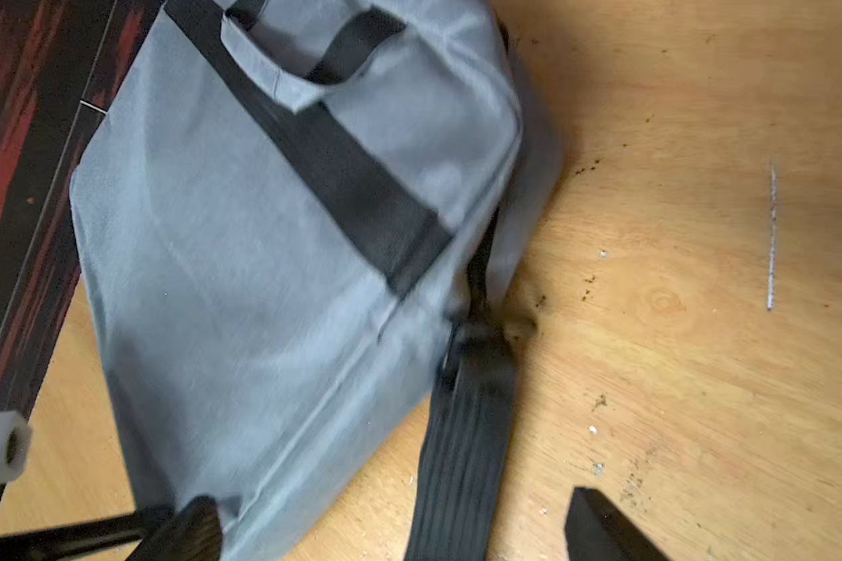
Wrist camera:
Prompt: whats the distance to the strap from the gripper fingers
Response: Around 0.118 meters, I'd say.

